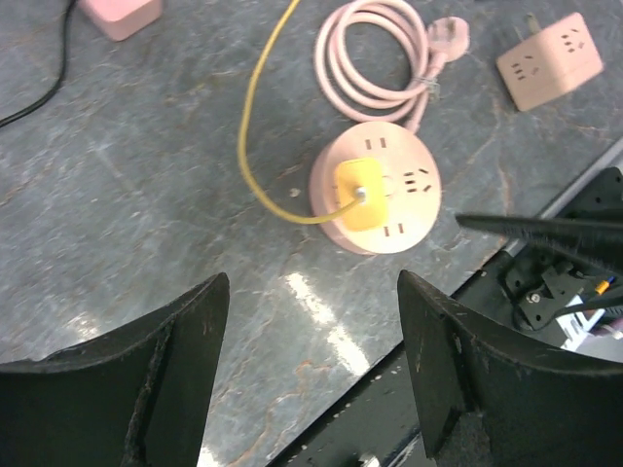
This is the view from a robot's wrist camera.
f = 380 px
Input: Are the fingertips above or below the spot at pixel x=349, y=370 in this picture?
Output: above
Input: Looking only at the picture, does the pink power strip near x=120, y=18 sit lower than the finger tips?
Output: no
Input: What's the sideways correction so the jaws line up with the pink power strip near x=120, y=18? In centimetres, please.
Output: left: 12.0 centimetres
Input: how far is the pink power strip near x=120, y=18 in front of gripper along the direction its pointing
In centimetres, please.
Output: 17.1 centimetres
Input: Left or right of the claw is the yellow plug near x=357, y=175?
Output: right
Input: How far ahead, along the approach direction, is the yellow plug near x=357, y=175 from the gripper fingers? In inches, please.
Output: 3.4 inches
